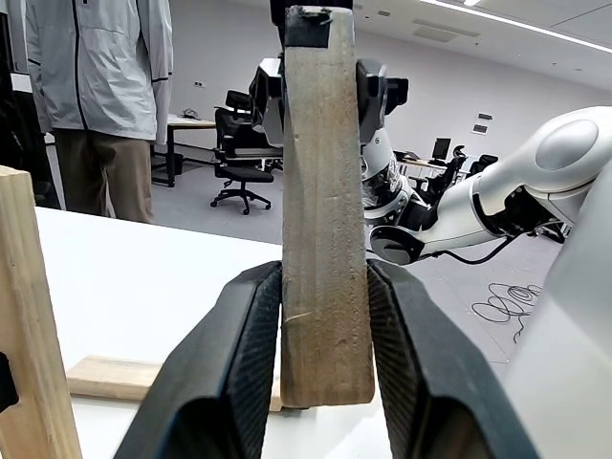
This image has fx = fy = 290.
Looking through the camera, the spot at column 363, row 76 is about 0.114 metres away.
Between the spot at column 356, row 340 and the spot at column 578, row 275, the one that lies farther from the camera is the spot at column 578, row 275.
By my estimate, the spot at column 392, row 188 is 0.375 metres from the camera.
From where the picture was taken, the spot at column 56, row 358 is about 0.166 metres away.
